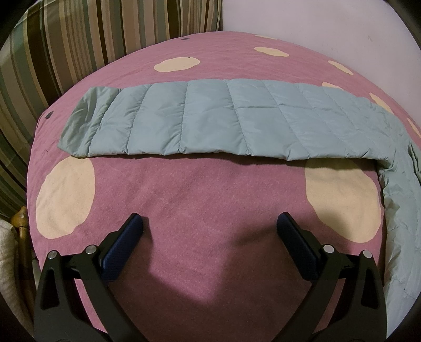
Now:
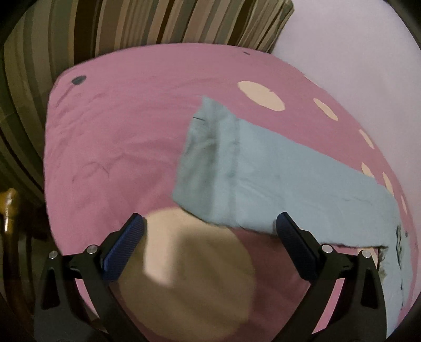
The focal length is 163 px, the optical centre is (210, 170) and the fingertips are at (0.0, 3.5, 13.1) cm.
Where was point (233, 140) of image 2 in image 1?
[104, 103]
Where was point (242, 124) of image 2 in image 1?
[121, 91]
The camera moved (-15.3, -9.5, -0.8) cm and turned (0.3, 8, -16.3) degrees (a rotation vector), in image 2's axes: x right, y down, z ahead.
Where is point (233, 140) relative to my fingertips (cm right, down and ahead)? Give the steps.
Same point in image 1: (104, 103)
Lens distortion: too large to triangulate
Estimated depth ≈ 15.8 cm
Right of the camera = (x - centre x) × depth / focal length = (233 - 210) × 15.8 / 163 = 2.2 cm
Down from the camera = (y - centre y) × depth / focal length = (140 - 170) × 15.8 / 163 = -2.9 cm
Offset = (right, down, depth) - fingertips = (2.2, -2.9, 15.8) - (0.0, 3.5, 13.1) = (2.2, -6.4, 2.7) cm
Between the fingers? no
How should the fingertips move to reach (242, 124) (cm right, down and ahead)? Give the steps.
Same point in image 1: (121, 91)
Lens distortion: too large to triangulate
Estimated depth ≈ 18.2 cm
Right of the camera ≈ 3.7 cm
Down from the camera ≈ -5.4 cm
Offset = (right, down, depth) - fingertips = (3.7, -5.4, 18.2) - (0.0, 3.5, 13.1) = (3.7, -8.9, 5.1) cm
Between the fingers? no
